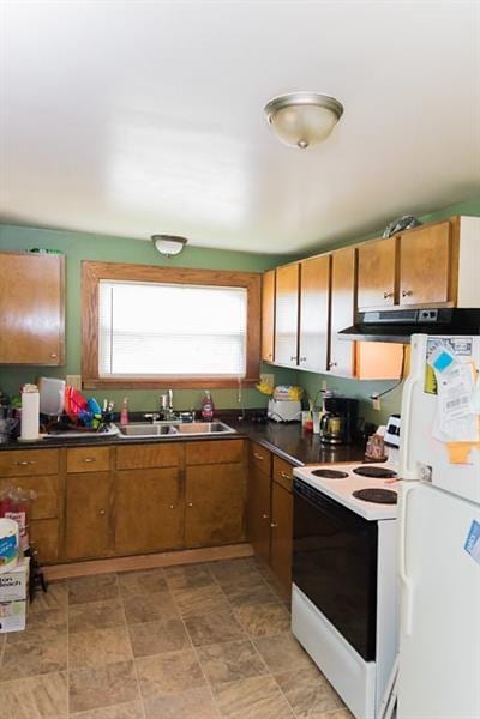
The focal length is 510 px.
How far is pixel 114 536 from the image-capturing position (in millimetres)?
3414

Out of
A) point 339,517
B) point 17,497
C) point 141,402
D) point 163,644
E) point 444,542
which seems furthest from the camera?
point 141,402

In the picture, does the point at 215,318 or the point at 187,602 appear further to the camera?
the point at 215,318

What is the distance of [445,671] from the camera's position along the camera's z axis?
5.08ft

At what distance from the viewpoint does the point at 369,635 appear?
200 centimetres

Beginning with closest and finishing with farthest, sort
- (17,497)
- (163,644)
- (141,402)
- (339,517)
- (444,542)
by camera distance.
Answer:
(444,542) → (339,517) → (163,644) → (17,497) → (141,402)

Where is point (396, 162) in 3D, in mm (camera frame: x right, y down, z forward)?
(669, -843, 2188)

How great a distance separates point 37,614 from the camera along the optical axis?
2895 millimetres

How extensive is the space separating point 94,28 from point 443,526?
67.4 inches

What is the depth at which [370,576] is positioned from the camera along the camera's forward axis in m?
2.01

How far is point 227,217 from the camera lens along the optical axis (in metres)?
3.18

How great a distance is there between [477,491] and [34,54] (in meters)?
1.75

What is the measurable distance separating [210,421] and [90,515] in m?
1.19

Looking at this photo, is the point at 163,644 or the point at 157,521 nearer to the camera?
the point at 163,644

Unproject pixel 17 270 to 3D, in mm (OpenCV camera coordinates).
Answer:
(-1489, -598, 3426)

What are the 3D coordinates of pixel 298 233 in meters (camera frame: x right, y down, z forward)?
(0.40, -0.88, 3.54)

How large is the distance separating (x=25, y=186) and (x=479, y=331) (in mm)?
2293

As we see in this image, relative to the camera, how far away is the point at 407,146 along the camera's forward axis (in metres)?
2.03

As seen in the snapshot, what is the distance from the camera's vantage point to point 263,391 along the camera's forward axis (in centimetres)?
438

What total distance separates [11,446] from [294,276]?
2.22 metres

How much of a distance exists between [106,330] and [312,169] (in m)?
2.24

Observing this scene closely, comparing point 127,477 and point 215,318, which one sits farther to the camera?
point 215,318

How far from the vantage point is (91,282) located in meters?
3.89
